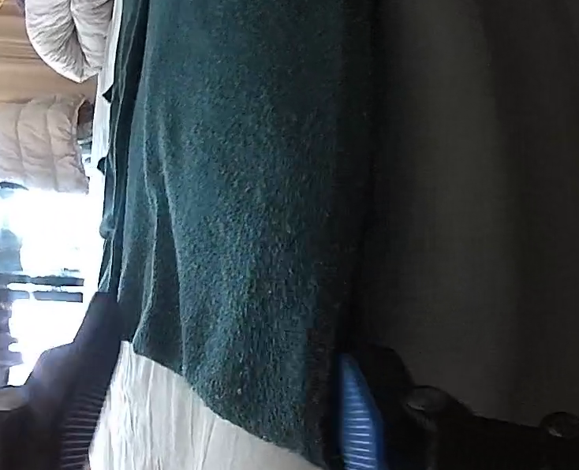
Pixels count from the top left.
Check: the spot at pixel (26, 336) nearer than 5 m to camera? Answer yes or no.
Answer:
Yes.
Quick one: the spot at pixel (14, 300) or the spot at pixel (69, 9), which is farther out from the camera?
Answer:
The farther one is the spot at pixel (14, 300).
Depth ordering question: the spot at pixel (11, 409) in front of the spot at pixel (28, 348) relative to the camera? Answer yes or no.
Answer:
Yes.
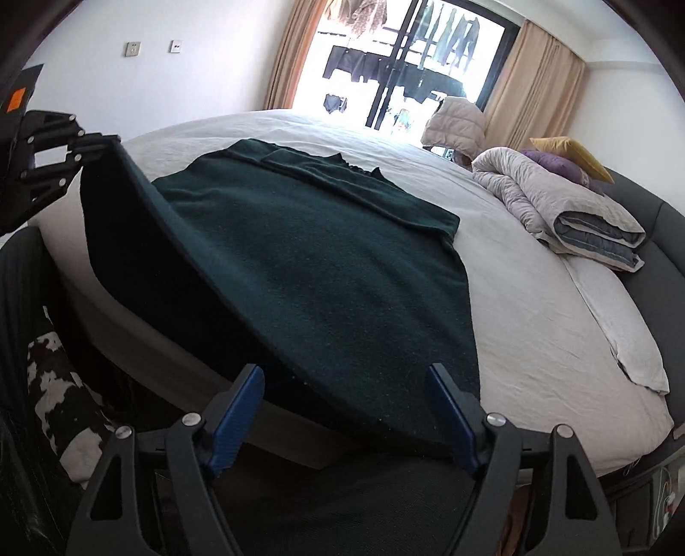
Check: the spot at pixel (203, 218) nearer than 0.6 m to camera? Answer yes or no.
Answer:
Yes.
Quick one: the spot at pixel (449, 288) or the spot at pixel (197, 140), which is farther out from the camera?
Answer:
The farther one is the spot at pixel (197, 140).
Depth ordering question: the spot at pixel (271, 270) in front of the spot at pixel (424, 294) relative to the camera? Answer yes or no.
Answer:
Yes.
